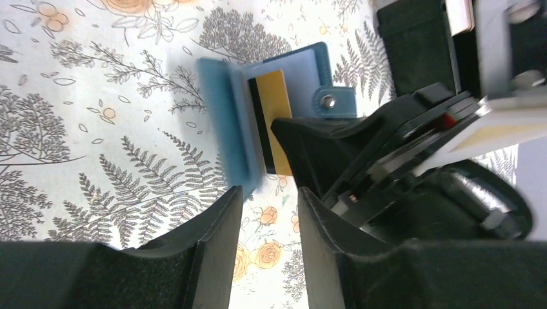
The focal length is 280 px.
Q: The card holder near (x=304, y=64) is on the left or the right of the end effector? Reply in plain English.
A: Easy: right.
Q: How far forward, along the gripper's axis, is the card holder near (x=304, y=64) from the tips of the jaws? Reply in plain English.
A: 4.1 inches or so.
